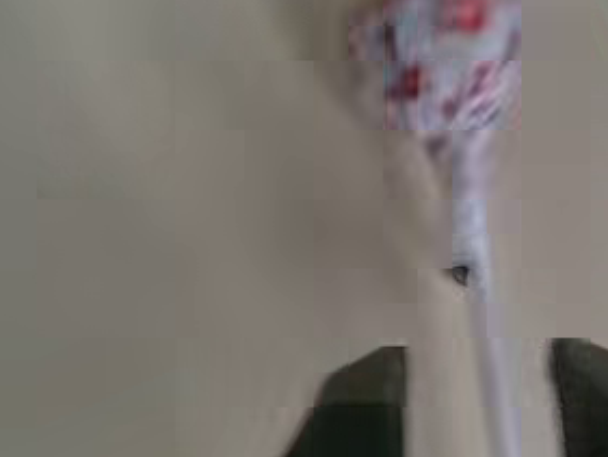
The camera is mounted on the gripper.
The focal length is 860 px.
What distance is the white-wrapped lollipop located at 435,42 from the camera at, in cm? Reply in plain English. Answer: From the lens, the white-wrapped lollipop located at 435,42 is about 11.1 cm away.
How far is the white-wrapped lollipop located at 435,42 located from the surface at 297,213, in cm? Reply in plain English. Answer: Measured point to point, the white-wrapped lollipop located at 435,42 and the surface at 297,213 are 3.2 cm apart.
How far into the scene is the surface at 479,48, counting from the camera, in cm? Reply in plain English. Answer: The camera is separated from the surface at 479,48 by 11.1 cm.
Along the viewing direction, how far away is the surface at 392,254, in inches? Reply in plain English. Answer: The surface at 392,254 lies at roughly 4.9 in from the camera.
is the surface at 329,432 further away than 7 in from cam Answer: No.
